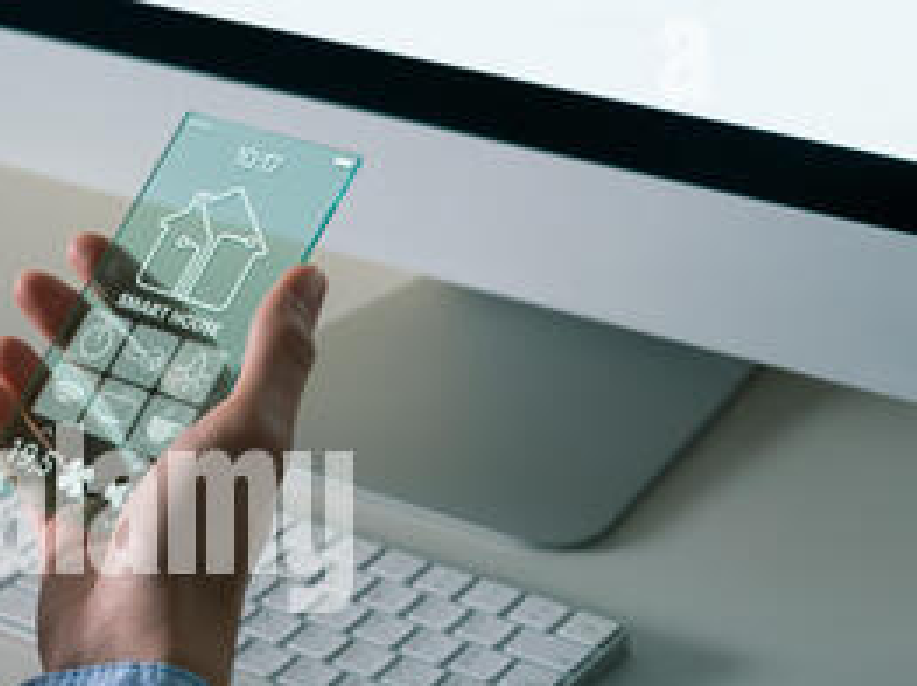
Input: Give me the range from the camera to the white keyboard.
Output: 90.9 centimeters.
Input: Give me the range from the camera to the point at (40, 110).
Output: 112.0 centimeters.
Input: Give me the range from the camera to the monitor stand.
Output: 105.1 centimeters.
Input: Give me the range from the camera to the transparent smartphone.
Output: 93.0 centimeters.
